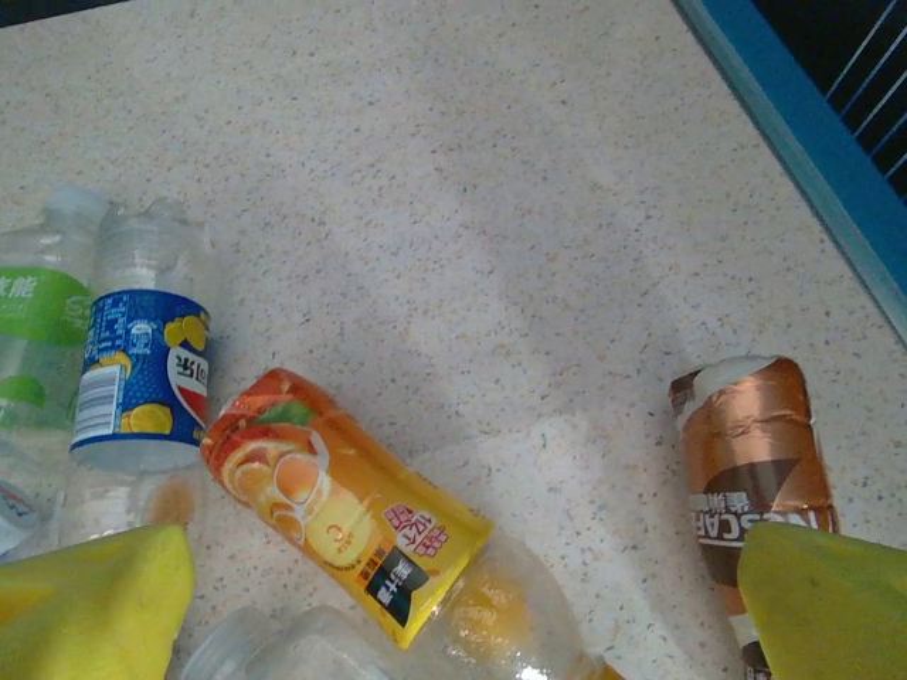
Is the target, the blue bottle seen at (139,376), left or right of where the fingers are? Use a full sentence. The lateral correction needed for the blue bottle seen at (139,376) is to the left.
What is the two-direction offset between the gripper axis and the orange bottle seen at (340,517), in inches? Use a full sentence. To center the orange bottle seen at (340,517) on the tool axis, the gripper moves 1.9 in left and 3.4 in down.
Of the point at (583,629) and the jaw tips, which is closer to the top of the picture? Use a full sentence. The jaw tips are closer to the top edge than the point at (583,629).
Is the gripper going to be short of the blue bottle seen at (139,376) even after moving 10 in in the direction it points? no
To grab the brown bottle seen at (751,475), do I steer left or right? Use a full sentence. The side of the gripper that the brown bottle seen at (751,475) is on is the right.
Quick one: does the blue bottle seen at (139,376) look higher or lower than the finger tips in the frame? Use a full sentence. In the frame, the blue bottle seen at (139,376) appears higher than the finger tips.
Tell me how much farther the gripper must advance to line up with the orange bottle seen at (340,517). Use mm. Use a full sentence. Counting only the direction the gripper points, the orange bottle seen at (340,517) is ahead of the jaw tips by 99 mm.
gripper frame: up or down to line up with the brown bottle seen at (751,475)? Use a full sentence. In the tool frame, pointing straight at the brown bottle seen at (751,475) requires the gripper to move down.
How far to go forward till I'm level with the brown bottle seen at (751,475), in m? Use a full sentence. Moving straight along its axis, the tool tip reaches the level of the brown bottle seen at (751,475) after 0.105 m.
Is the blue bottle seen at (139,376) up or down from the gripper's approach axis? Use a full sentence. To aim directly at the blue bottle seen at (139,376), the end effector must shift, in its own frame, down.
